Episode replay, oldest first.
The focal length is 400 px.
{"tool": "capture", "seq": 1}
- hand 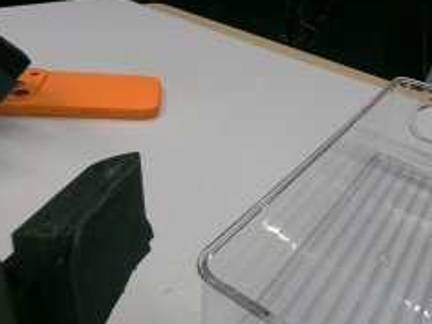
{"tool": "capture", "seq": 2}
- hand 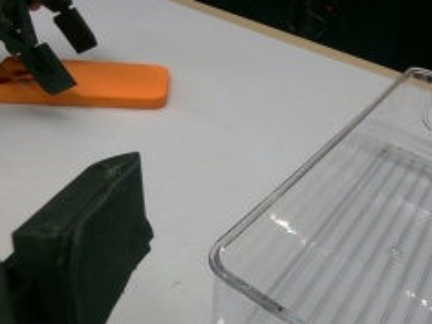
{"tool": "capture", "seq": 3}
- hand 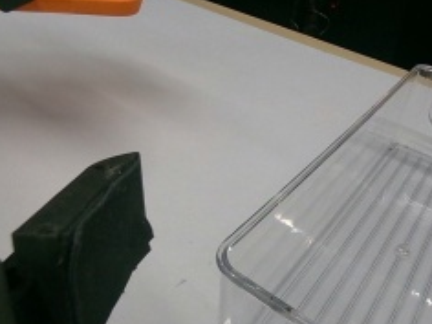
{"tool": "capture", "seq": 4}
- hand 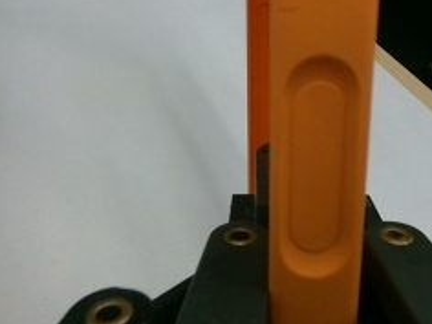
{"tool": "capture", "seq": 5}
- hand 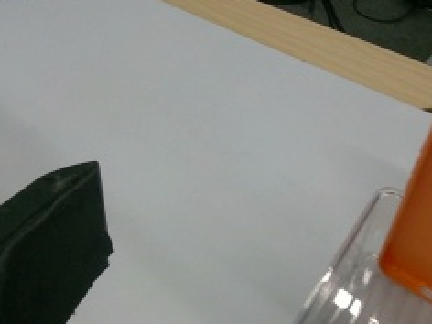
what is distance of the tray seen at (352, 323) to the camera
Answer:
around 24.3 centimetres
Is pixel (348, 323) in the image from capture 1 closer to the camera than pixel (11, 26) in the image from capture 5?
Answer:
yes
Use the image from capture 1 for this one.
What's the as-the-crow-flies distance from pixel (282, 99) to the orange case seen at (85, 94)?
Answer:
around 19.6 centimetres
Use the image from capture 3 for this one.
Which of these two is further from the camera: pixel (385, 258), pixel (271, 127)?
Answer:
pixel (271, 127)
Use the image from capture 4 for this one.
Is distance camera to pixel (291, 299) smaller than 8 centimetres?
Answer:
yes
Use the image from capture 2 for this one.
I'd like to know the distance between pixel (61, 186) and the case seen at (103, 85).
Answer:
around 12.7 centimetres
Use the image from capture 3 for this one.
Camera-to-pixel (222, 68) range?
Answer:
around 43.5 centimetres
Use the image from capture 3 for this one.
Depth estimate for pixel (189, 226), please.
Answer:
around 24.4 centimetres
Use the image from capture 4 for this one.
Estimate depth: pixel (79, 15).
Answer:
around 37.2 centimetres
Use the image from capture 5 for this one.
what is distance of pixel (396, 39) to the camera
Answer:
around 143.6 centimetres
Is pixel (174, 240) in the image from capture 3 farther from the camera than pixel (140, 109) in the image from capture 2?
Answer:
no
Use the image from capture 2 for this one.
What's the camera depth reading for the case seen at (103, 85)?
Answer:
around 36.6 centimetres
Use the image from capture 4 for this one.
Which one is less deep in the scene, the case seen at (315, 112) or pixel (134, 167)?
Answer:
the case seen at (315, 112)
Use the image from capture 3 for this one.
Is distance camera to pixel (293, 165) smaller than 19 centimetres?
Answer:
no
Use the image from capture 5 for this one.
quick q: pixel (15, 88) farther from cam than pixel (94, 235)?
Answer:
yes
